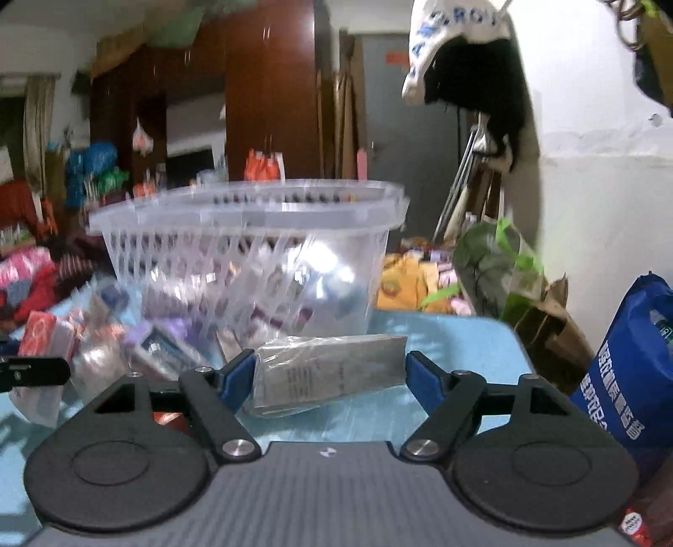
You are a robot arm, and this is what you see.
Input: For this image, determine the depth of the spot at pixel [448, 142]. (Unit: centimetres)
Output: 227.7
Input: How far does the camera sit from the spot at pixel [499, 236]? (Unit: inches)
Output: 22.9
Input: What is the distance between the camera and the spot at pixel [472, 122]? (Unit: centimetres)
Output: 212.2
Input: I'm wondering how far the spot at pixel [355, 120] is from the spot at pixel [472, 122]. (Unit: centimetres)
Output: 99.5
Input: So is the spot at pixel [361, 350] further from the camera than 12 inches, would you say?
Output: Nope.
